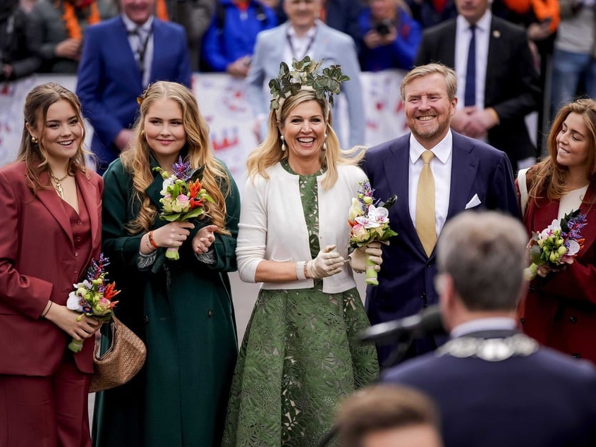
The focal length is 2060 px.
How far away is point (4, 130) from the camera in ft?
74.3

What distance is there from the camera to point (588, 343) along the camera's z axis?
1068cm

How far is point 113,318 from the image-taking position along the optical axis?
1065cm

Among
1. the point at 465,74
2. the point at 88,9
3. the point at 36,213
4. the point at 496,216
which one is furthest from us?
the point at 88,9

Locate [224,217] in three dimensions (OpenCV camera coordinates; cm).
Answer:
(-40, -3, 1117)

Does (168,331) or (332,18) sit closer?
(168,331)

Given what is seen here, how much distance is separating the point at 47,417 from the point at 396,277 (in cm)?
203

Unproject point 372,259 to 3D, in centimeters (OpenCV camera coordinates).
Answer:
(37, 18, 1041)

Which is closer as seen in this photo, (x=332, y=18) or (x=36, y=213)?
(x=36, y=213)

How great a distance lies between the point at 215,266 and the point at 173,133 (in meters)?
0.76

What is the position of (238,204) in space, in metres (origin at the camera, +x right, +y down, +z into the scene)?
(-0.33, -0.10, 11.39)

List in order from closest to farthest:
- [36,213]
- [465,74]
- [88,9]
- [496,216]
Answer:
[496,216] → [36,213] → [465,74] → [88,9]

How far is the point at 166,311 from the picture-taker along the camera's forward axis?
11.0m

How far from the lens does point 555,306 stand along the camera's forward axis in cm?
1080

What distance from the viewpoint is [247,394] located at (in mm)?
10798

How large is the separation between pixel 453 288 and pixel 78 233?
16.1ft

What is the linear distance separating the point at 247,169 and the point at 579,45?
1162 cm

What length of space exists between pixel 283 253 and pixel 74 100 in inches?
53.7

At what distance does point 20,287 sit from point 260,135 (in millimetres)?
9137

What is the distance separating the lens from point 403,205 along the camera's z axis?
35.9 ft

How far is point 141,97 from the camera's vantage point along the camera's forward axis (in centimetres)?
1140

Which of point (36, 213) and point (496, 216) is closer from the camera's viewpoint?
point (496, 216)

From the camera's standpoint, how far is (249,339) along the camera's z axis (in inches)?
435
